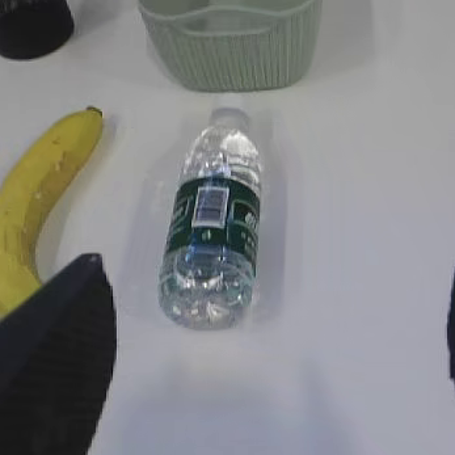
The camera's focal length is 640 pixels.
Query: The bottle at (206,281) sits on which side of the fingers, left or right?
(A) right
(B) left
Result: B
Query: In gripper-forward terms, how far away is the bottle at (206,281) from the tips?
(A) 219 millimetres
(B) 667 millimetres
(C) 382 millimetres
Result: A
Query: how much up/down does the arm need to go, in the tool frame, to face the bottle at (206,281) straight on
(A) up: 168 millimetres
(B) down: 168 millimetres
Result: B
